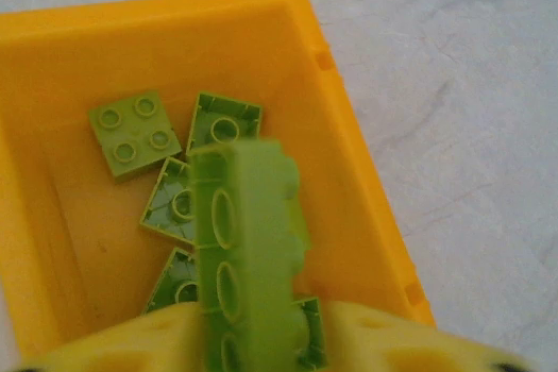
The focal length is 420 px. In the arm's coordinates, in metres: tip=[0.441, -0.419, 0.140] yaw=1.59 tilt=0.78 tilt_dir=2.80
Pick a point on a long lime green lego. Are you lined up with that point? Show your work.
Long lime green lego: at (247, 260)
Going straight down, the gripper lands at: (265, 324)
Offset right in the image ≈ -0.012 m
Offset up in the image ≈ 0.013 m
Image right, in the arm's axes = (cos(yaw), sin(yaw)) = (cos(1.59), sin(1.59)) = (-0.019, 1.000)
Image up, in the arm's axes = (-sin(yaw), cos(yaw)) = (-1.000, -0.019)
Move = offset right × image right + offset up × image up = -0.012 × (-0.019, 1.000) + 0.013 × (-1.000, -0.019) = (-0.013, -0.012) m
Goal = tip + move = (0.441, -0.419) + (-0.013, -0.012) = (0.428, -0.431) m
Length of the move = √((-0.013)² + (-0.012)²) = 0.018 m
Lined up (within 0.02 m)? 0.018 < 0.02, so yes
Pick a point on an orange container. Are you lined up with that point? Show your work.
Orange container: at (140, 11)
Going straight down, the gripper lands at: (265, 324)
Offset right in the image ≈ -0.031 m
Offset up in the image ≈ 0.094 m
Image right, in the arm's axes = (cos(yaw), sin(yaw)) = (cos(1.59), sin(1.59)) = (-0.019, 1.000)
Image up, in the arm's axes = (-sin(yaw), cos(yaw)) = (-1.000, -0.019)
Move = offset right × image right + offset up × image up = -0.031 × (-0.019, 1.000) + 0.094 × (-1.000, -0.019) = (-0.093, -0.033) m
Goal = tip + move = (0.441, -0.419) + (-0.093, -0.033) = (0.348, -0.452) m
Length of the move = √((-0.093)² + (-0.033)²) = 0.099 m
Lined up (within 0.02 m)? 0.099 ≥ 0.02, so no
